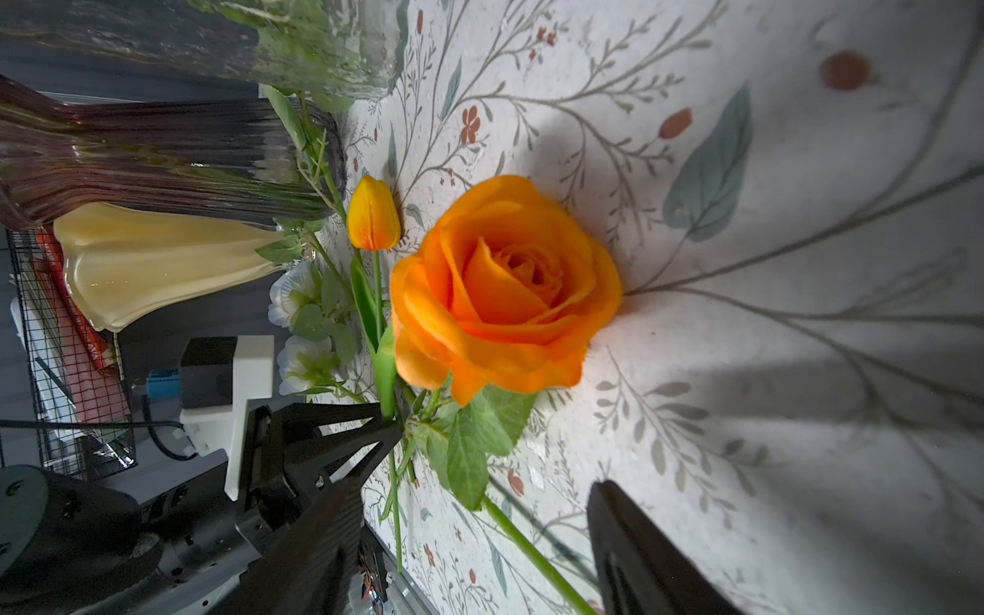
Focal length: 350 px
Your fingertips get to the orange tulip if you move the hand 2.7 inches to the left, 1.2 inches up and 6.1 inches forward.
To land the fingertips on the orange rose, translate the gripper 0.3 inches to the right, 1.9 inches up and 1.0 inches forward.
